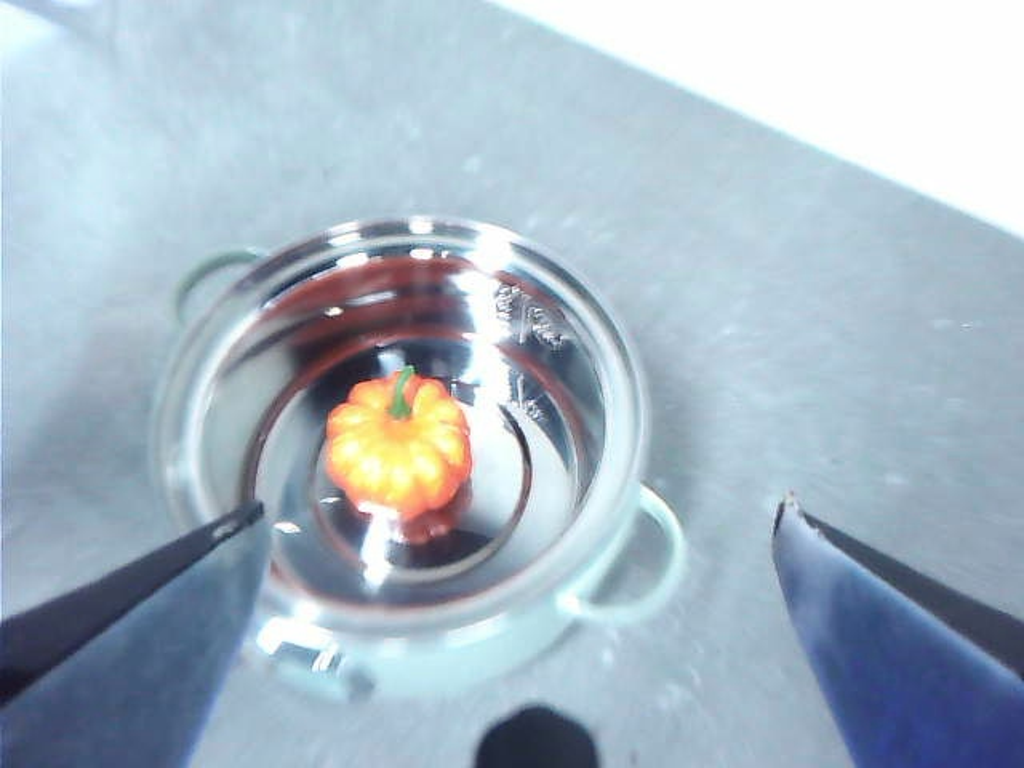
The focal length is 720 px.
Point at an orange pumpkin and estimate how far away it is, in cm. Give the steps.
Pixel: (399, 444)
Edge pixels: (360, 512), (446, 389)
Apparent size = √((446 − 360)² + (512 − 389)²) = 150 px
Real size ≈ 8.0 cm
Distance from the camera = focal length × real size / apparent size = 720 × 8.0 / 150 = 38.4 cm
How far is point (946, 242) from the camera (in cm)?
59.7
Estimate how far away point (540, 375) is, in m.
0.446
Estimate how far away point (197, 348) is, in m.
0.371
